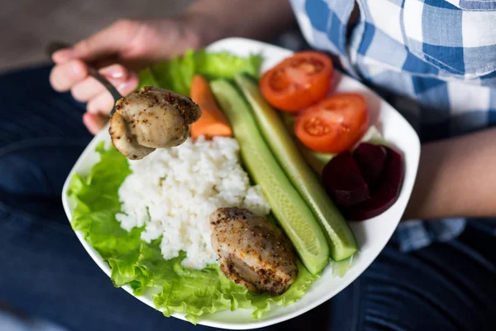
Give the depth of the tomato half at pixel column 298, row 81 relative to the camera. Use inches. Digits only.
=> 22.6
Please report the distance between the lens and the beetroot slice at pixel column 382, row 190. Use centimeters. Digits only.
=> 51.3
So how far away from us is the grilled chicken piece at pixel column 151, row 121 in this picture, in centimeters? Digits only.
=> 45.2
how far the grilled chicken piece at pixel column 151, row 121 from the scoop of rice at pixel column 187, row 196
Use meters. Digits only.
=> 0.090
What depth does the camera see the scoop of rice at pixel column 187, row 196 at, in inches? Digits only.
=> 20.6
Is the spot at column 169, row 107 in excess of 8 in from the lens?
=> yep
